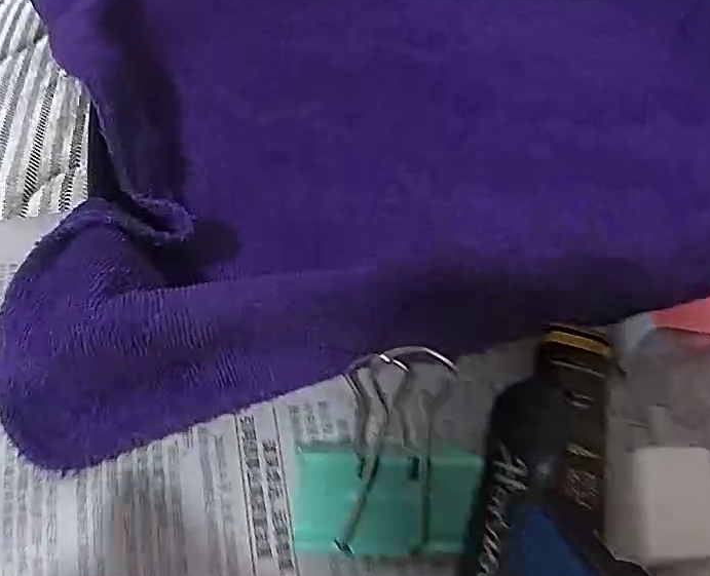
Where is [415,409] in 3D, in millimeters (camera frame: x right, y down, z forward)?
(17, 32, 168)

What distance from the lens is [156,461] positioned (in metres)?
0.150

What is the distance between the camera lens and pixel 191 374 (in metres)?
0.140

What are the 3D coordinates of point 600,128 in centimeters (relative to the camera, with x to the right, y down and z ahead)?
(10.5, -6.6, 24.6)

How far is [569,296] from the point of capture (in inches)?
6.61

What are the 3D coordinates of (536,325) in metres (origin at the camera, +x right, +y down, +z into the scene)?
(0.052, 0.010, 0.175)

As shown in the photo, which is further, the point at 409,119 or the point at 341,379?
the point at 409,119

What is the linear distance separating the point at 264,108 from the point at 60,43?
8.2cm

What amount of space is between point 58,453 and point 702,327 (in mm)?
192

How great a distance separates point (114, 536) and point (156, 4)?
8.57 inches

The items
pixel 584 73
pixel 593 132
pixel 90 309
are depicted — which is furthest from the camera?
pixel 584 73

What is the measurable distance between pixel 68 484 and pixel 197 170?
4.38 inches

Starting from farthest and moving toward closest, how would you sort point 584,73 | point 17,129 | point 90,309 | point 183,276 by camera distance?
point 584,73 → point 17,129 → point 183,276 → point 90,309

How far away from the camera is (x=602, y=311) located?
17.8 centimetres

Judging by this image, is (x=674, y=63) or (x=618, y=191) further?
(x=674, y=63)

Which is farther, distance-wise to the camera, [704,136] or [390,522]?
[704,136]

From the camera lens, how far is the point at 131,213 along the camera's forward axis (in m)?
0.165

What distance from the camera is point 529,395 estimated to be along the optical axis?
15.9cm

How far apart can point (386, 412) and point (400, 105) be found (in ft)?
0.414

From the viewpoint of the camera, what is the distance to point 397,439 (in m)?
0.162

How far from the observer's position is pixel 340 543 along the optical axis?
0.453 ft

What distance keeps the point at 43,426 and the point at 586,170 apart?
0.203 meters

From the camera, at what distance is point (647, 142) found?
0.808 feet
